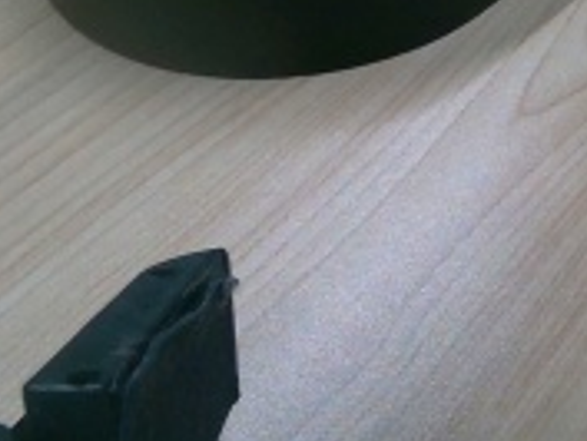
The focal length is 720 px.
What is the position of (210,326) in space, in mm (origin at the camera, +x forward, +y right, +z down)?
(90, -10, 13)

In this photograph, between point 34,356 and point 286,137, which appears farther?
point 286,137

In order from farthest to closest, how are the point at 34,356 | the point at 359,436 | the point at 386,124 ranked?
the point at 386,124
the point at 34,356
the point at 359,436

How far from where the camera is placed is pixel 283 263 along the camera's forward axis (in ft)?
0.49

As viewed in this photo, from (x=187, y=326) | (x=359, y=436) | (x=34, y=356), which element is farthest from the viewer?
(x=34, y=356)

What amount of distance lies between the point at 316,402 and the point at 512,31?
10.9 cm

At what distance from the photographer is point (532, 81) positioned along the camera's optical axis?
169mm

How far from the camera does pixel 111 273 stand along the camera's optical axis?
15.3 cm

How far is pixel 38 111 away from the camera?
0.608ft

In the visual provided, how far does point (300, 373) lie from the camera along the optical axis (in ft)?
0.44

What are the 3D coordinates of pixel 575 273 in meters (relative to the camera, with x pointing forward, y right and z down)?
(0.136, 0.056, 0.010)

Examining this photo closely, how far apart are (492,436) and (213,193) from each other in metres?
0.08

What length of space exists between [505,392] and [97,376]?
0.259ft

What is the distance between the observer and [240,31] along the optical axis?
0.17 metres

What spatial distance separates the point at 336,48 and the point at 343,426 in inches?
3.58

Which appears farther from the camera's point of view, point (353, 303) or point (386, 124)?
point (386, 124)

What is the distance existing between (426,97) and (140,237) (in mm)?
72

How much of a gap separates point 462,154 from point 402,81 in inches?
1.08

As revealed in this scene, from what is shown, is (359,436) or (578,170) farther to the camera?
(578,170)

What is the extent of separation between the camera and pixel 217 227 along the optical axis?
15.6cm

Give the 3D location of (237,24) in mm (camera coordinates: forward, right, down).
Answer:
(169, -12, -44)

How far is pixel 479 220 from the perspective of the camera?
147 millimetres

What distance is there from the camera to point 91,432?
6.9 centimetres
